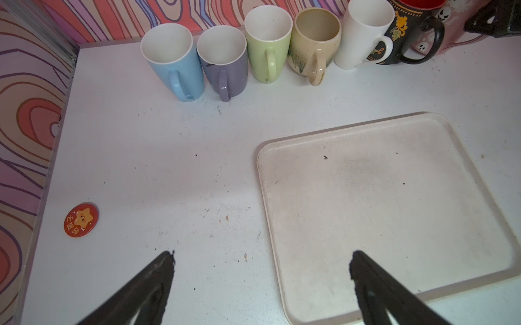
With the gripper opened to 0.12 meters, will the purple mug located at (221, 43) fit between the fingers? Answer yes or no.
yes
distance from the dark mug located at (415, 19) to the green mug located at (268, 22)?
0.259 meters
need width of the blue mug located at (169, 51)
0.073 meters
Could you tell me how far apart the blue mug located at (169, 51) and the purple mug located at (221, 43) really are?
0.095 meters
So how far away from us is the purple mug located at (221, 43) in this picture?
0.343 meters
